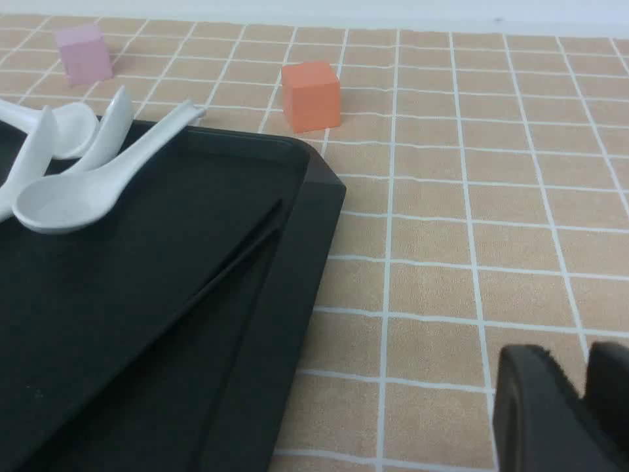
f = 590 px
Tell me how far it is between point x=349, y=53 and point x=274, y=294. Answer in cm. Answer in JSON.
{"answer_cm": 31.2}

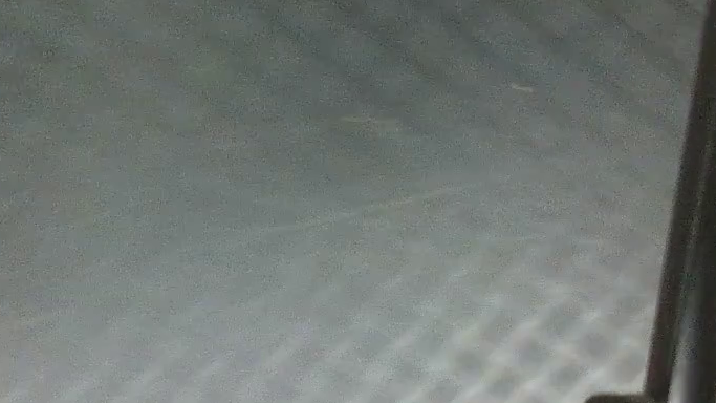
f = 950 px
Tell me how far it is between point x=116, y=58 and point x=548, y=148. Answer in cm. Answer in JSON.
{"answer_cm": 8.9}

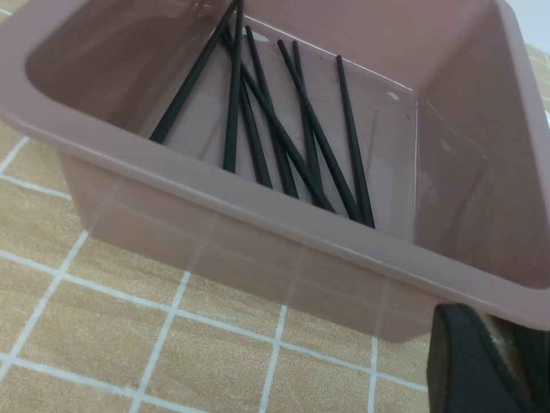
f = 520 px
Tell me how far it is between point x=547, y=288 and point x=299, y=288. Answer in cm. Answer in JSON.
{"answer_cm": 10.0}

